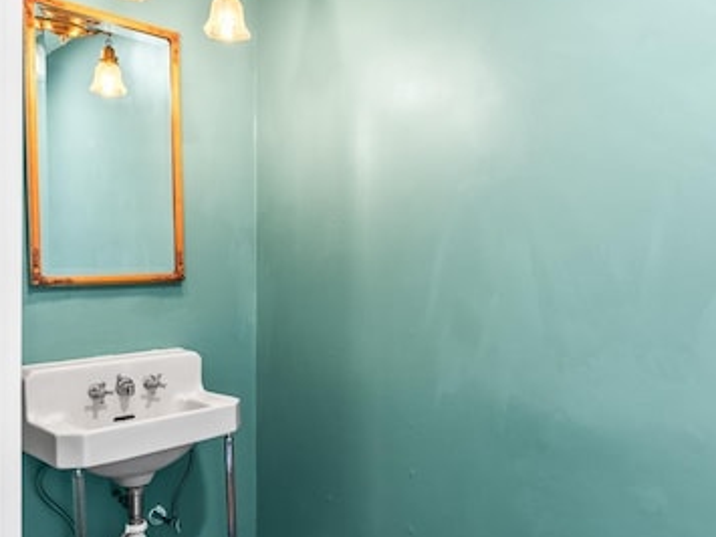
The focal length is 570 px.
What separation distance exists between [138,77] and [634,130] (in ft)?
4.92

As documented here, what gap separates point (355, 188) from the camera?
5.99 ft

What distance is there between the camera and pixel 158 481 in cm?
197

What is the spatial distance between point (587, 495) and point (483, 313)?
502 mm

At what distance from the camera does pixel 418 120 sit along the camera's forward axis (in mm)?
1647

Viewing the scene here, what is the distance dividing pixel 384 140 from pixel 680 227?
878 mm

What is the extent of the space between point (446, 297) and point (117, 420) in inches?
42.6

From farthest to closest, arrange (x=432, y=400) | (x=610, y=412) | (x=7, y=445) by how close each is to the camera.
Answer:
(x=432, y=400)
(x=610, y=412)
(x=7, y=445)

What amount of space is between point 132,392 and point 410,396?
2.83ft

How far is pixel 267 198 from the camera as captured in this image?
7.02ft

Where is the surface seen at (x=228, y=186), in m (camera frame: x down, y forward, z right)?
(-0.30, 2.12, -0.46)

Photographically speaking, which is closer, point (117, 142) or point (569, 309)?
point (569, 309)

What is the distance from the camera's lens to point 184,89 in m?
1.99

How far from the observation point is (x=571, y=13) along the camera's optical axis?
1324 mm

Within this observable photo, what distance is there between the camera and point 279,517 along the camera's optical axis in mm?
2091

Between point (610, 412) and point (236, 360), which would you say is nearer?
point (610, 412)

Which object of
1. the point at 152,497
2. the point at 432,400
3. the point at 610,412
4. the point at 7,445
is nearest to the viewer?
the point at 7,445

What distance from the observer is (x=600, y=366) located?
1290 mm

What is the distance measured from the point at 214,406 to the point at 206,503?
0.57 m

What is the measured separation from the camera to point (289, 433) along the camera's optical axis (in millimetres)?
2059

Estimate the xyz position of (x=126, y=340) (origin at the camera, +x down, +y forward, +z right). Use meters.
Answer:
(0.23, 1.90, -0.74)

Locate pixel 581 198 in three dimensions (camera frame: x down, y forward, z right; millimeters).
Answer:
(-163, 1319, 530)

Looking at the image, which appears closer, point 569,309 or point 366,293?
point 569,309
